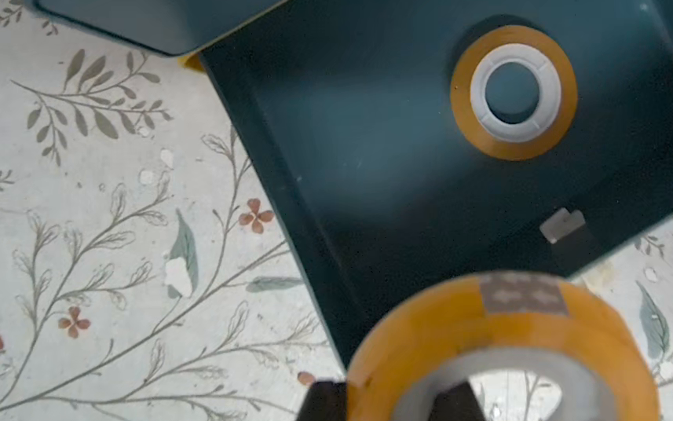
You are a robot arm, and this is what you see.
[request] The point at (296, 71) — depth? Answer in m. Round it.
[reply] Approximately 0.23 m.
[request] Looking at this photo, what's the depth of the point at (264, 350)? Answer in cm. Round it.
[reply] Approximately 25 cm.
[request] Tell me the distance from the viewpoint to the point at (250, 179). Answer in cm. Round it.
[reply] Approximately 24 cm.
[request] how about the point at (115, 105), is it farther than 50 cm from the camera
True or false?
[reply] False.
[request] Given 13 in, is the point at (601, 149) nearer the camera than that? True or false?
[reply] True.
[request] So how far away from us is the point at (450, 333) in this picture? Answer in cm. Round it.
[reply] Approximately 8 cm.
